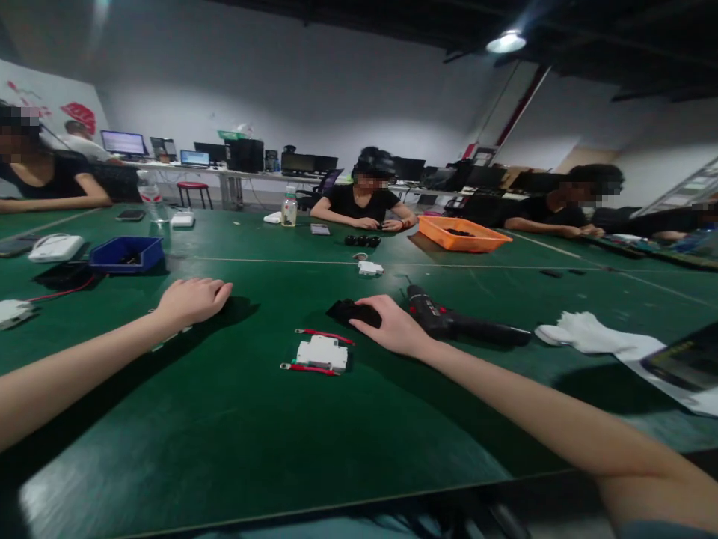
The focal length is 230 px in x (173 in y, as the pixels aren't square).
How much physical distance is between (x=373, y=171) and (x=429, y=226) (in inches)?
17.15

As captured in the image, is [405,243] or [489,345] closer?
[489,345]

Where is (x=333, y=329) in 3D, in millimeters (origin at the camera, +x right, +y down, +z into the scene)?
(-49, 146, 420)

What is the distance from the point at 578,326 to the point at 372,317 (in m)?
0.47

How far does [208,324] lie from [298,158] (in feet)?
12.43

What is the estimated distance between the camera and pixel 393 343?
374 mm

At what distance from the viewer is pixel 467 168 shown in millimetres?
3412

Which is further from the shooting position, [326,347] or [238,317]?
[238,317]

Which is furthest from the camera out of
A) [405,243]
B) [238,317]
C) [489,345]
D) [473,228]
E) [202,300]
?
[473,228]

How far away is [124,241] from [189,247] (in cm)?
16.5

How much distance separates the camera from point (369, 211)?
142.8 cm

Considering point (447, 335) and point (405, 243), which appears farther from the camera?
point (405, 243)

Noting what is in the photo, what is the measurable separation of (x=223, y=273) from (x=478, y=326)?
587 millimetres

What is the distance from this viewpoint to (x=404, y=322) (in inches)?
15.31

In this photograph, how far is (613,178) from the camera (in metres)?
1.52

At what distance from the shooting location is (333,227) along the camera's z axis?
3.403 feet

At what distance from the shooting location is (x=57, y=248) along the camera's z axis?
46.2 centimetres

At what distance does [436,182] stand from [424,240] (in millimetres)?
2908

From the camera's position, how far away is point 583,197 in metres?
1.71

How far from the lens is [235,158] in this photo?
269.2 cm

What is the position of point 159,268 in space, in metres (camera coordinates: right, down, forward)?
(-0.506, -0.005, 0.515)

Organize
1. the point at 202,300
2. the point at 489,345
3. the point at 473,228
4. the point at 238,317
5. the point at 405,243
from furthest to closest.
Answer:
the point at 473,228 > the point at 405,243 > the point at 489,345 > the point at 238,317 > the point at 202,300

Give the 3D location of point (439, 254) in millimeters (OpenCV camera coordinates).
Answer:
(297, -74, 965)
